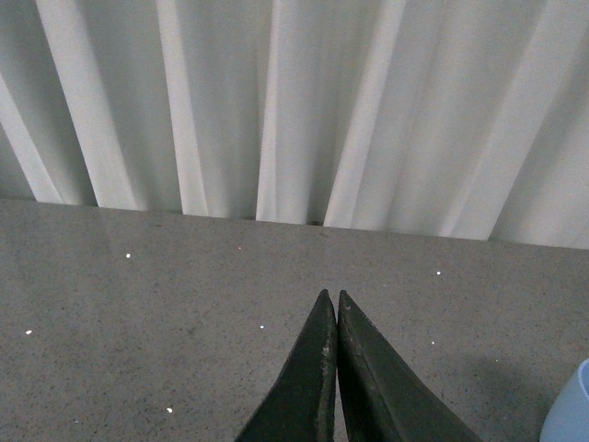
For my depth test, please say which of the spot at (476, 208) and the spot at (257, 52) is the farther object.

the spot at (476, 208)

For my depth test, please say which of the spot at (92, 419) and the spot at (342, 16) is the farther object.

the spot at (342, 16)

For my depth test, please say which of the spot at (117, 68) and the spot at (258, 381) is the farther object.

the spot at (117, 68)

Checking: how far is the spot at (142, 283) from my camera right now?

approximately 0.510 m

